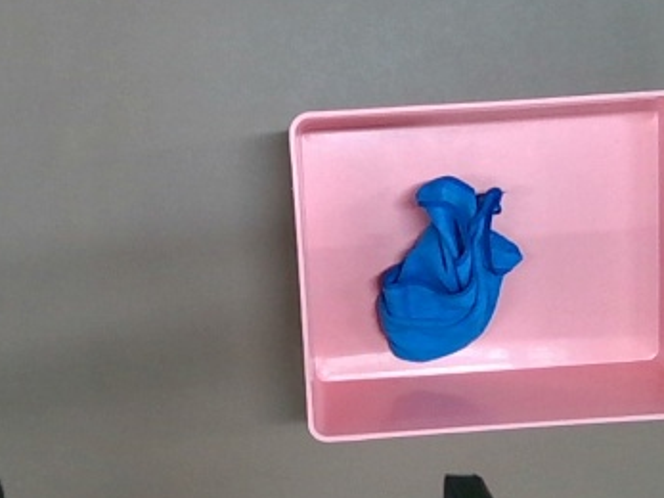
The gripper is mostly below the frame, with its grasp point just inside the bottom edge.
1. How much lateral travel brings the tool tip in line with the pink bin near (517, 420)? [m]
0.196 m to the right.
2. How far in front of the end effector tip, along its axis, is the pink bin? [m]
0.372 m.
